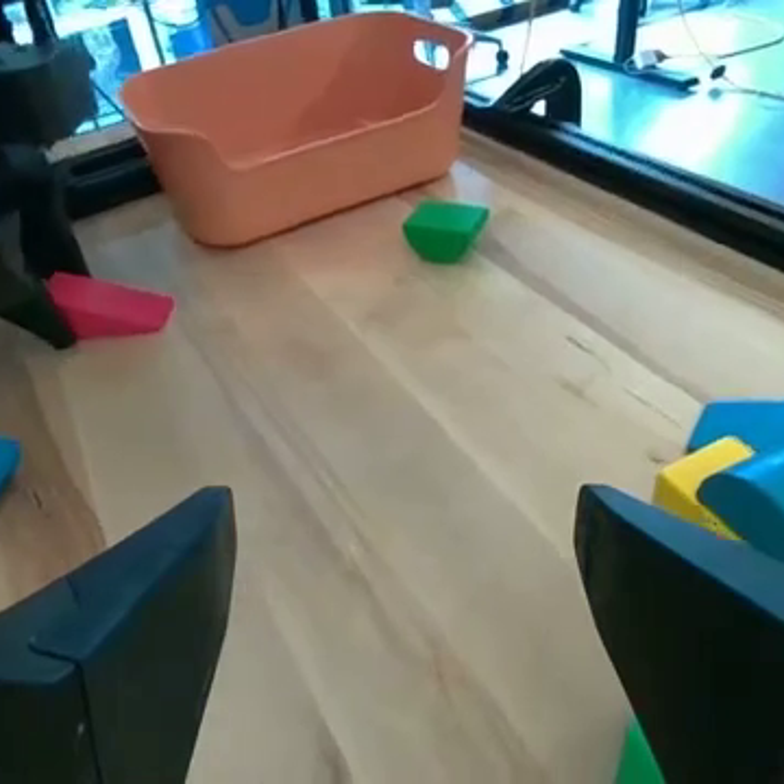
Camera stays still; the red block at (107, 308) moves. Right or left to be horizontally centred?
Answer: right
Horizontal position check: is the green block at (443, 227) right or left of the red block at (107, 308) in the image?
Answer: right
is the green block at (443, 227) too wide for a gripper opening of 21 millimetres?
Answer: Yes
